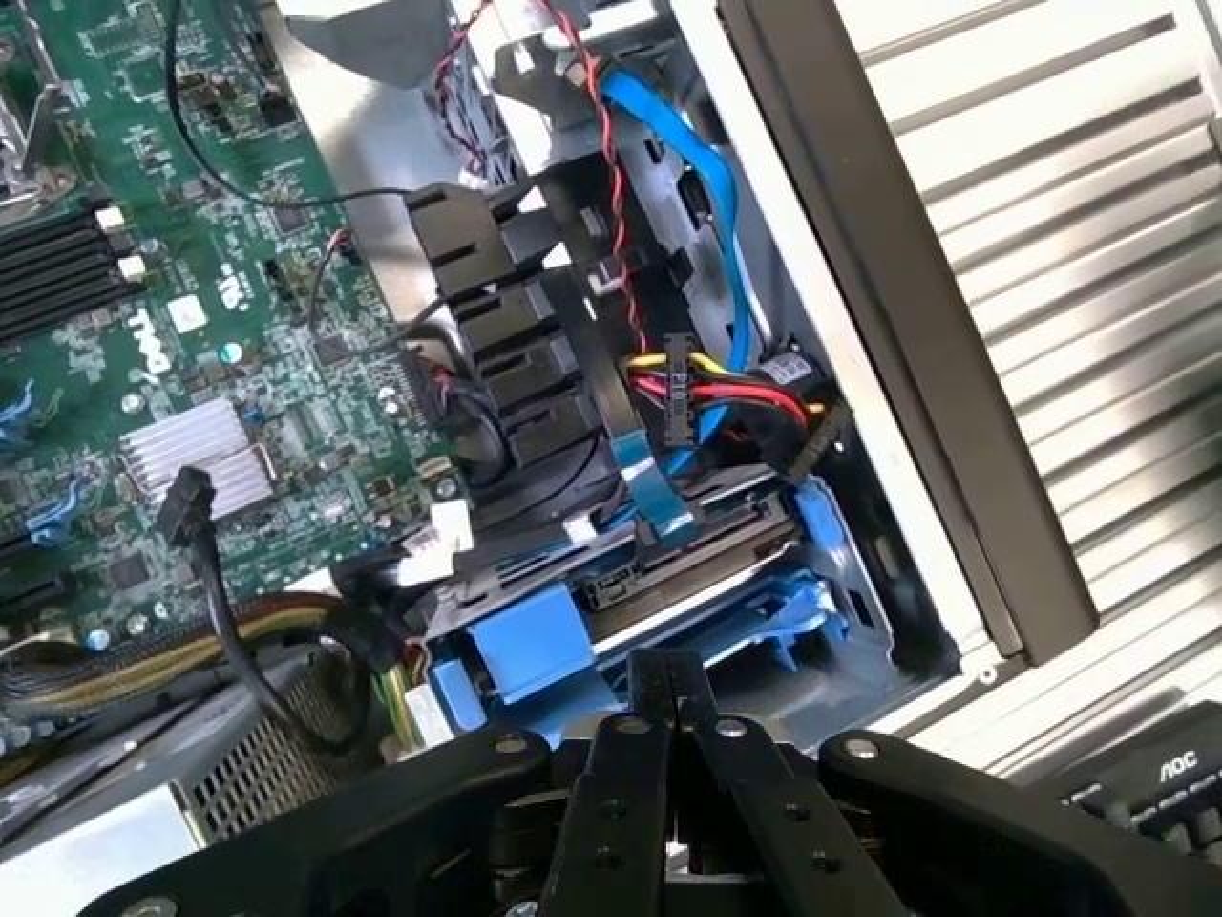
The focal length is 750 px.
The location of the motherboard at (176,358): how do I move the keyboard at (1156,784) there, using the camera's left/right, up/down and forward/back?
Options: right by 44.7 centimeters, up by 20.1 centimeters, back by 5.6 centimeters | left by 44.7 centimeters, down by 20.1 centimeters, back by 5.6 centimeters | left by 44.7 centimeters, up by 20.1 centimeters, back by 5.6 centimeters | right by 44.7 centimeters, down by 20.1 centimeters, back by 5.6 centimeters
left by 44.7 centimeters, up by 20.1 centimeters, back by 5.6 centimeters
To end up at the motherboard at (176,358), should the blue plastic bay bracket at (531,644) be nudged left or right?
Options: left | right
left
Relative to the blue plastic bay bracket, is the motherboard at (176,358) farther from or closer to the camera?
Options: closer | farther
farther
